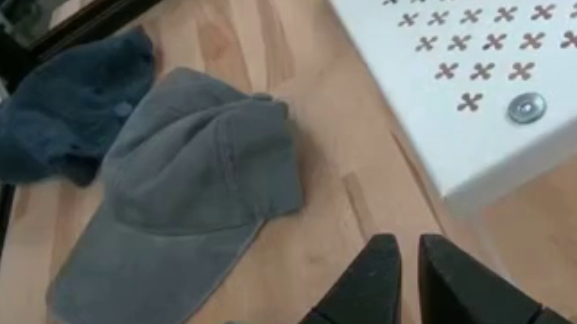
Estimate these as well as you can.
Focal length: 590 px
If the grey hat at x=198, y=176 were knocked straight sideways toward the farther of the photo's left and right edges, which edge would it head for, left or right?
right
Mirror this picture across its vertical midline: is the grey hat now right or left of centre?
right
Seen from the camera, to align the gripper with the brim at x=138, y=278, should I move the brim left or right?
right
